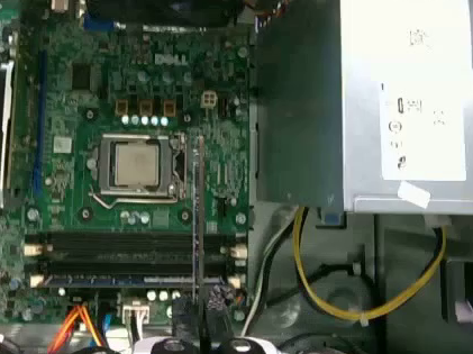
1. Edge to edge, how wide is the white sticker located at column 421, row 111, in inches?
1.7 inches
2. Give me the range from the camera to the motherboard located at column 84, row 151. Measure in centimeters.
34.8 centimeters
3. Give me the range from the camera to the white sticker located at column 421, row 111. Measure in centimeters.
22.3 centimeters
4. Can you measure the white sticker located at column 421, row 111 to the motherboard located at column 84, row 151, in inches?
9.1 inches
